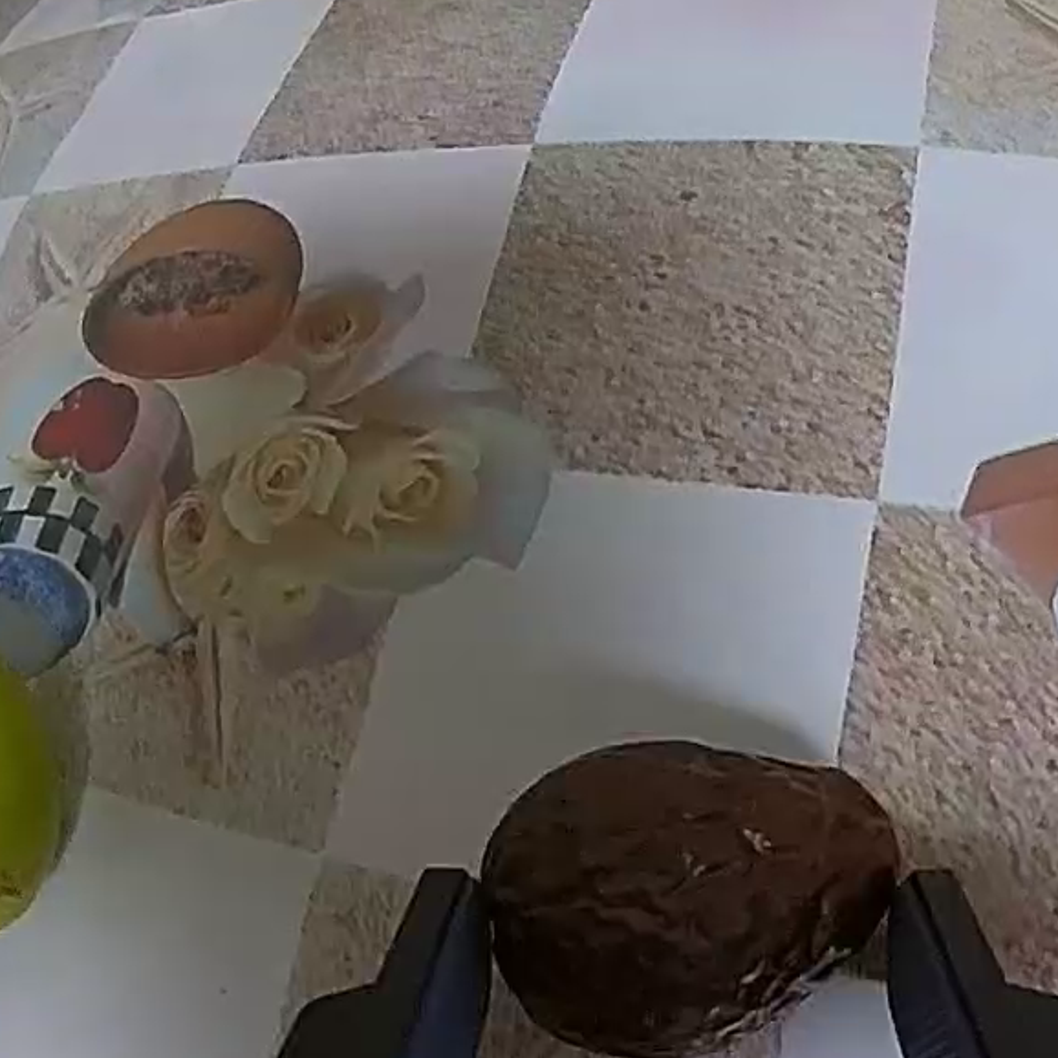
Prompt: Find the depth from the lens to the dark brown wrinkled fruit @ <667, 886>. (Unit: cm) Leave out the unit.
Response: 11.1

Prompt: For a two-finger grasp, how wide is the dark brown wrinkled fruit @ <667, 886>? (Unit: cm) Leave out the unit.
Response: 4.3

